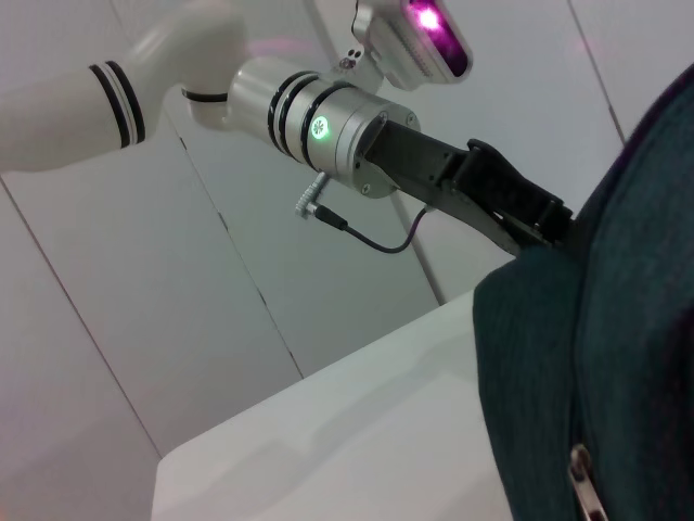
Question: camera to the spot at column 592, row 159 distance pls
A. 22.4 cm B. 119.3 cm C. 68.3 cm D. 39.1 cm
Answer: C

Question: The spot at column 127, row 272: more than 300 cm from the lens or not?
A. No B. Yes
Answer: A

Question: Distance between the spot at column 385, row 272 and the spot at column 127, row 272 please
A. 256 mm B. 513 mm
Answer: B

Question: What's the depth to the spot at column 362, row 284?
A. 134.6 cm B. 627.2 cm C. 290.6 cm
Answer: A

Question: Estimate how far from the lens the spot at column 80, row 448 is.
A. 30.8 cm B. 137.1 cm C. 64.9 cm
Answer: B

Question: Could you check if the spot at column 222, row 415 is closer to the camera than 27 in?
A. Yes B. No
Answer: B

